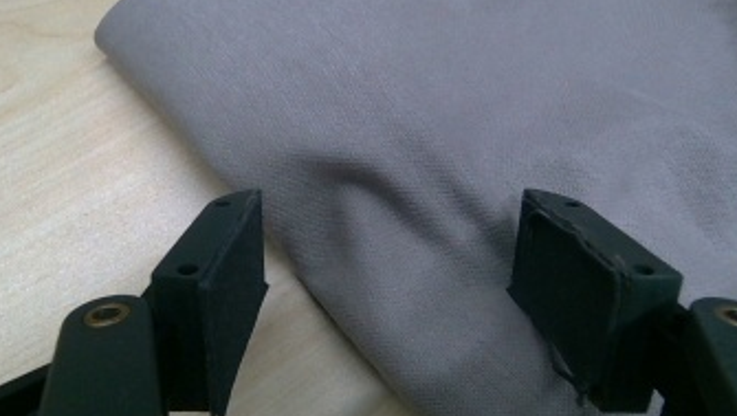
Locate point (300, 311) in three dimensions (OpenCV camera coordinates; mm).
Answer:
(-16, 24, 111)

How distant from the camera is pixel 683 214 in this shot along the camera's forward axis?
12.6cm

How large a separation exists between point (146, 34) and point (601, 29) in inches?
5.75

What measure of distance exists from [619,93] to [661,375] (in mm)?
107

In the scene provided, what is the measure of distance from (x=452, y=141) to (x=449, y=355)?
48 mm

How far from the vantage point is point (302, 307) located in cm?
10.9

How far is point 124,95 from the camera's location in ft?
0.435

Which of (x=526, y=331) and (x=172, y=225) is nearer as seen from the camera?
(x=526, y=331)

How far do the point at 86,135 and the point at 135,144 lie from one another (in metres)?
0.013

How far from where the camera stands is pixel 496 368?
3.56 inches

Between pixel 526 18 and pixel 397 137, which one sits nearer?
pixel 397 137

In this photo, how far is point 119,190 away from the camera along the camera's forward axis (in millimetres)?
121

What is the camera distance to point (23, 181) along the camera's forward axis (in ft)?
0.386

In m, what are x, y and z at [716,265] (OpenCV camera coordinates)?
(0.084, 0.014, 0.118)

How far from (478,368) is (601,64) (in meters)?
0.117

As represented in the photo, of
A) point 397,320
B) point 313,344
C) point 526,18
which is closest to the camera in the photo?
point 397,320

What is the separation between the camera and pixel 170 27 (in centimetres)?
11.1

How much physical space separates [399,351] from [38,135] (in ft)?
0.361

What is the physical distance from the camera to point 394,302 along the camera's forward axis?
9.3cm

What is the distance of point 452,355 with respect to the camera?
0.090 m

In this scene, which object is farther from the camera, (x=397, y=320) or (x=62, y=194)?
(x=62, y=194)

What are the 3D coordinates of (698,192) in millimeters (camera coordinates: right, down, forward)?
(90, -4, 132)

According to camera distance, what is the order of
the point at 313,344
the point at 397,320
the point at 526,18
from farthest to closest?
the point at 526,18, the point at 313,344, the point at 397,320
